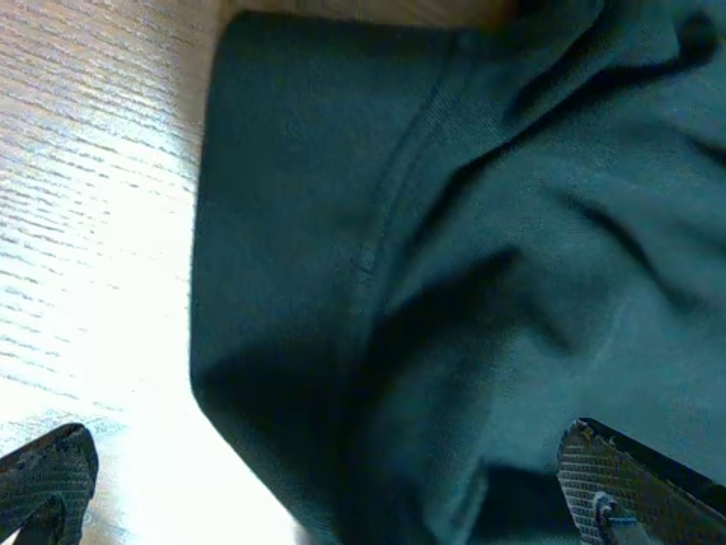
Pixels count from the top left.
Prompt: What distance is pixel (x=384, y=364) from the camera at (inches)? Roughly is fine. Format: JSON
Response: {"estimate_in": 8}

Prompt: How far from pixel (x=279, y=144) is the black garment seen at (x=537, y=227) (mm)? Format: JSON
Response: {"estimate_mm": 105}

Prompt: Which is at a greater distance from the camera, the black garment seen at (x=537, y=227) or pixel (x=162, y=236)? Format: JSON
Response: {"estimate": "black garment seen at (x=537, y=227)"}

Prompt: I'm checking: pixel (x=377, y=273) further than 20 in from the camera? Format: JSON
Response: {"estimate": false}

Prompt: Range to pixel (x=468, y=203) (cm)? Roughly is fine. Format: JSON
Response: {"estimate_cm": 19}

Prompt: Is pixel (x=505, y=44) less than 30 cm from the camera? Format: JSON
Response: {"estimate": true}

